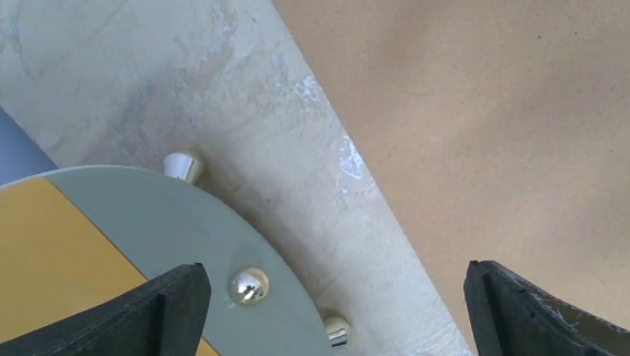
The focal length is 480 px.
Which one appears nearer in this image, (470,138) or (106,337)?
(106,337)

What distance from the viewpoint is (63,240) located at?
227mm

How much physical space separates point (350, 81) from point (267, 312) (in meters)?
0.140

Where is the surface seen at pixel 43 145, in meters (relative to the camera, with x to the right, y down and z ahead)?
(-0.199, -0.023, 0.374)

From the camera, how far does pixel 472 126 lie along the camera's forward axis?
0.796 ft

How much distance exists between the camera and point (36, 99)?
1.169ft

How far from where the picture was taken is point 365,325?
1.094 ft

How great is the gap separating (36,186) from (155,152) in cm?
10.6

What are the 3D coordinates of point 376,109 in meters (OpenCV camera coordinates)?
(0.034, -0.037, 0.259)

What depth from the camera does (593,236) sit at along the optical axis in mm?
241

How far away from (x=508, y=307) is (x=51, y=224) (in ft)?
0.667

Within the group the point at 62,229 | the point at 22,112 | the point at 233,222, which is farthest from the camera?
the point at 22,112

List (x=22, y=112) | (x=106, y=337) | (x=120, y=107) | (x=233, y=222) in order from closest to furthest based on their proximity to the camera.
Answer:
(x=106, y=337), (x=233, y=222), (x=120, y=107), (x=22, y=112)

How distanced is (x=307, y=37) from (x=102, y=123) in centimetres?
16.8

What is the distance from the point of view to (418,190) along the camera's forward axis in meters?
0.270

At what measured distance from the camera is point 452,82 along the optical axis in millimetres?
237

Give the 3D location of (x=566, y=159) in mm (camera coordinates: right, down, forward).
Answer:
(127, -10, 230)

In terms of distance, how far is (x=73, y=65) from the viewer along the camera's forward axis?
1.078 ft

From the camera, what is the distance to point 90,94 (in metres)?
0.334

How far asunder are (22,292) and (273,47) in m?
0.166

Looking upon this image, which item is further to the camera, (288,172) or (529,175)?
(288,172)

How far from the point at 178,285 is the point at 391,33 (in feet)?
0.549

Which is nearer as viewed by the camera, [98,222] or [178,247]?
[98,222]
